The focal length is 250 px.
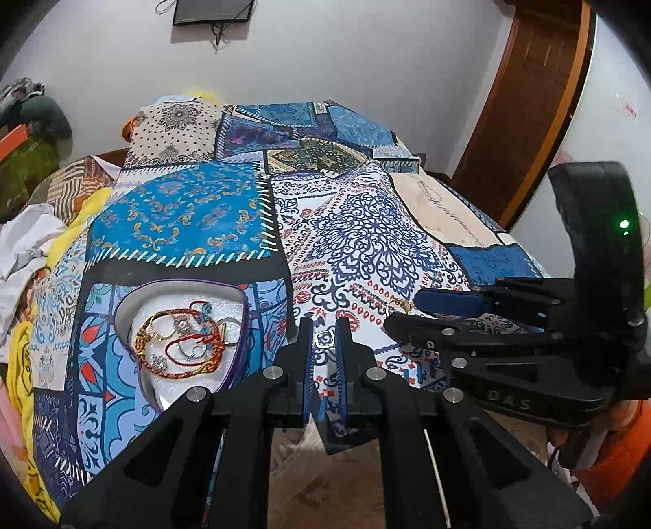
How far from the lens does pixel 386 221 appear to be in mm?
234

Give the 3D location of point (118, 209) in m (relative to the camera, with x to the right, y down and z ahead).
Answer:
(-0.235, -0.060, 0.204)

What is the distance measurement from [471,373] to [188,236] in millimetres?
258

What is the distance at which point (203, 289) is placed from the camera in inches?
6.45

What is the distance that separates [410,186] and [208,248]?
0.977ft

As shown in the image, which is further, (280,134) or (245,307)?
(280,134)

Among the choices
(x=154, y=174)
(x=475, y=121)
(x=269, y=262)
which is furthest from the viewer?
(x=475, y=121)

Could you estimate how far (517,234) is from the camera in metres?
1.016

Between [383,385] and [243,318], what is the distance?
105 millimetres

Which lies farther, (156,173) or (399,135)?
(399,135)

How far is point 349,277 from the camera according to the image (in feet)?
0.595

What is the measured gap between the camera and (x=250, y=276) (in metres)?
0.214

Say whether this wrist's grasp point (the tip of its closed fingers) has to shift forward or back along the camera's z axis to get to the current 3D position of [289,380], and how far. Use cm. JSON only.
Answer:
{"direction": "back", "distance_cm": 5.2}

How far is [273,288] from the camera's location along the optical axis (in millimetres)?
209

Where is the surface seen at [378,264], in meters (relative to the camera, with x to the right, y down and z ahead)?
(0.041, 0.002, 0.195)

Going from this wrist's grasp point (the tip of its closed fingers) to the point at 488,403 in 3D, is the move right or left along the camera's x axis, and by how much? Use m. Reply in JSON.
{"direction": "right", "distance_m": 0.065}

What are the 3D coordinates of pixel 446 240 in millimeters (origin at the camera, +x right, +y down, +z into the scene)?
(132, -24, 253)

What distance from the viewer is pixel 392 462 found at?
0.044 meters

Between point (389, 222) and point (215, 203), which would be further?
point (215, 203)

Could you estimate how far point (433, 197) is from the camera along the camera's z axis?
0.384 meters

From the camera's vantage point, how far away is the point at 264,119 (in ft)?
2.002

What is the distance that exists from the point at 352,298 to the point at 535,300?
12.6 centimetres

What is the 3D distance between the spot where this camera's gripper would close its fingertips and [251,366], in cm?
6.6

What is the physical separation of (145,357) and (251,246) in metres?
0.150

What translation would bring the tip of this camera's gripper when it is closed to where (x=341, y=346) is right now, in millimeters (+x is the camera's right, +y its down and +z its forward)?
(6, -1, -33)

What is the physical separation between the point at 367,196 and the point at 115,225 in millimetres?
276

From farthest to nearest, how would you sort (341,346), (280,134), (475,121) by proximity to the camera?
(475,121) > (280,134) > (341,346)
